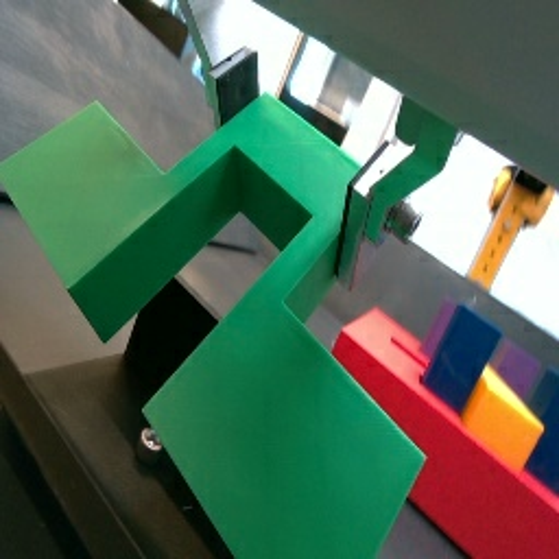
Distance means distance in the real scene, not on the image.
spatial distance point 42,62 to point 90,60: 0.058 metres
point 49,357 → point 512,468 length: 0.274 metres
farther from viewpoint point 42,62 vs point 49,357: point 42,62
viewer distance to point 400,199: 0.143 metres
